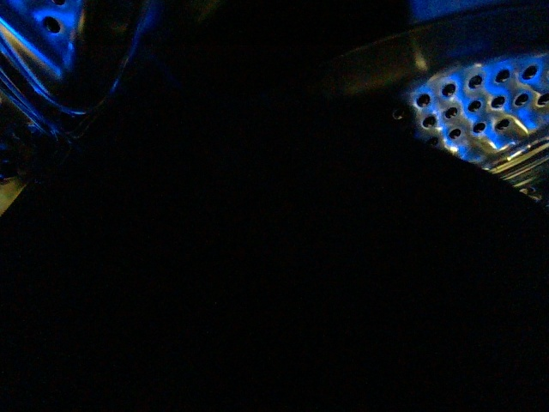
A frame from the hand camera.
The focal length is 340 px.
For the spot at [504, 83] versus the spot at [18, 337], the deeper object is the spot at [504, 83].
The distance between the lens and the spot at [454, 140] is 0.248 m.
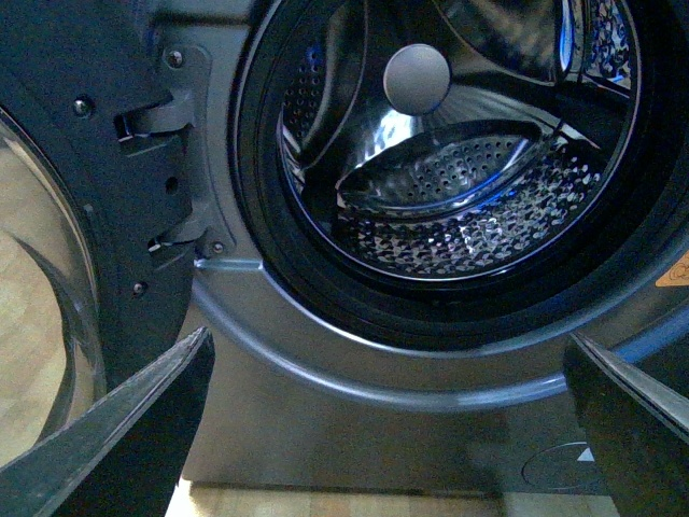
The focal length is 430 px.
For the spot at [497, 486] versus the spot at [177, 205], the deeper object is the spot at [497, 486].
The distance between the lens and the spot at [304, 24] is 0.277 m.
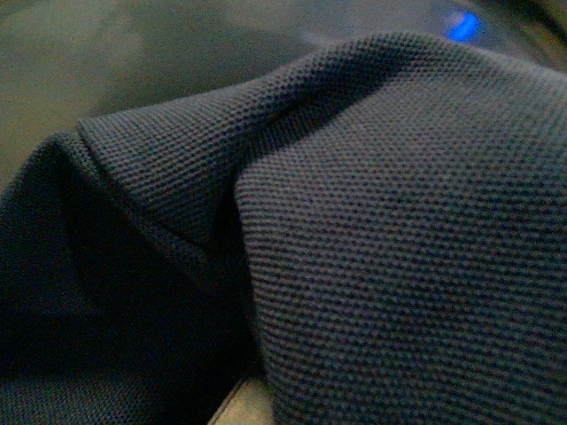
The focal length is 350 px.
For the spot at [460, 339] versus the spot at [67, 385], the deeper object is the spot at [67, 385].
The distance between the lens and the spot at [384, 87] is 0.065 m.
